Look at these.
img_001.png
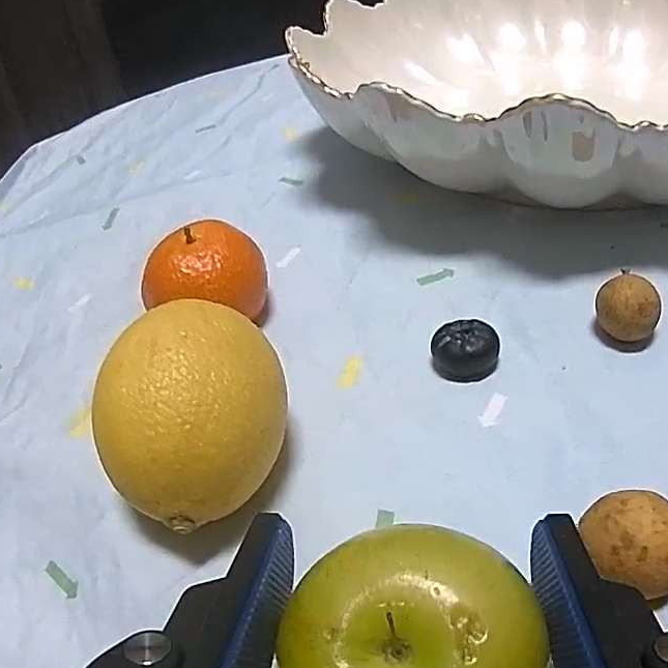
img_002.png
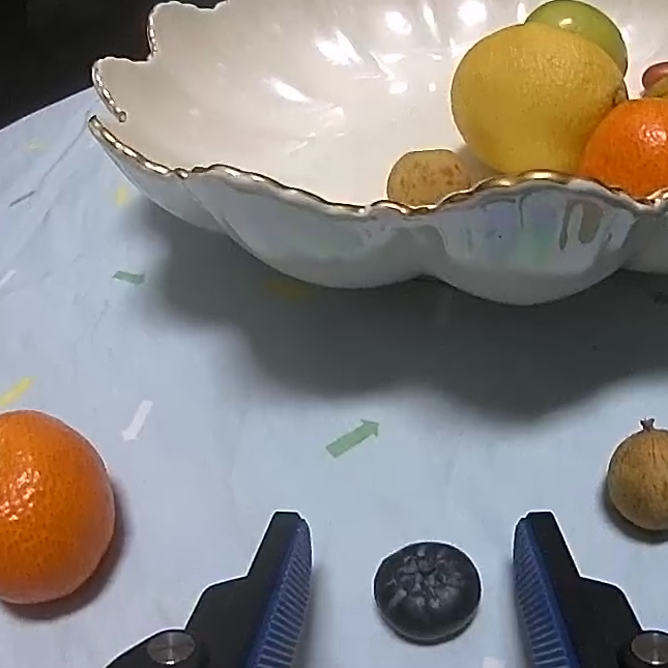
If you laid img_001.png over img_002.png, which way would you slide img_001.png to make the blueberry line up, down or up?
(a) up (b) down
b
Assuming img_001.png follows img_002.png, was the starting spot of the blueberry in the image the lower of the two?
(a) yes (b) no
a
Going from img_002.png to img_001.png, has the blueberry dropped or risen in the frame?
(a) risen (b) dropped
a
